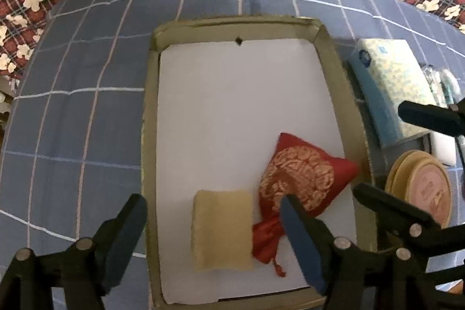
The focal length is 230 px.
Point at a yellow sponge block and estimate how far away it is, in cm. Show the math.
Location: (222, 231)
Edge pixels: (190, 229), (252, 229)
Size in the image = 252 - 190 = 62 px
Physical size ≈ 4.3 cm
Depth = focal length * physical size / size in the image = 230 * 4.3 / 62 = 16.0 cm
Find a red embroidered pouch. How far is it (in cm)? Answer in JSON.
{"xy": [302, 182], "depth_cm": 17.8}
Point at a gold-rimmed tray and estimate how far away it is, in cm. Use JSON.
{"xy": [150, 145], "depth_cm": 20.8}
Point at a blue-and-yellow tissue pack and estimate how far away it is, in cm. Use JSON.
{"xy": [391, 85], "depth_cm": 19.1}
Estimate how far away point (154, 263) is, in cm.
18.0
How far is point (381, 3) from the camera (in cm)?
30.8
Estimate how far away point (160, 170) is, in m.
0.220
